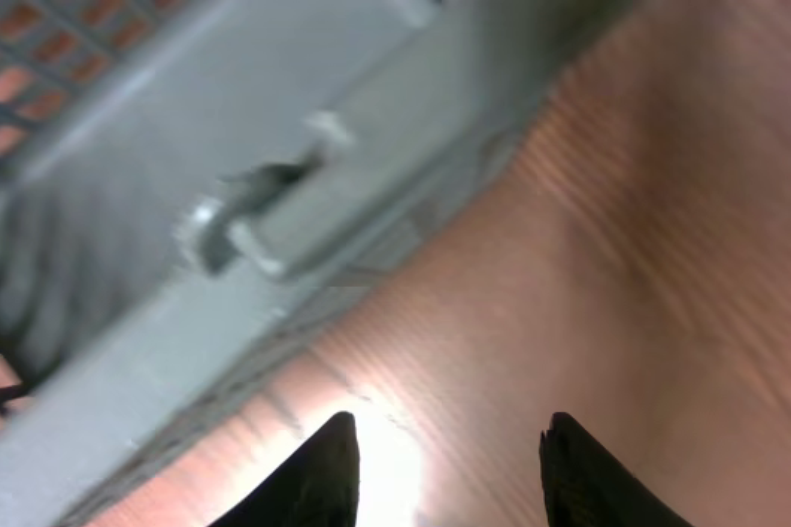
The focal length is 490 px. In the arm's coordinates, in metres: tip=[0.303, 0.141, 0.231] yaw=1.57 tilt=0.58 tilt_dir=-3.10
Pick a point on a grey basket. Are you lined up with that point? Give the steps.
Grey basket: at (270, 142)
Going straight down, the gripper lands at: (454, 360)
Offset right in the image: about -0.124 m
Offset up in the image: about 0.145 m
Image right, in the arm's axes = (cos(yaw), sin(yaw)) = (cos(1.57), sin(1.57)) = (0.001, 1.000)
Image up, in the arm's axes = (-sin(yaw), cos(yaw)) = (-1.000, 0.001)
Move = offset right * image right + offset up * image up = -0.124 * (0.001, 1.000) + 0.145 * (-1.000, 0.001) = (-0.145, -0.124) m
Goal = tip + move = (0.303, 0.141) + (-0.145, -0.124) = (0.158, 0.017) m
Length of the move = sqrt((-0.145)^2 + (-0.124)^2) = 0.191 m
Lined up (within 0.02 m)? 0.191 >= 0.02, so no
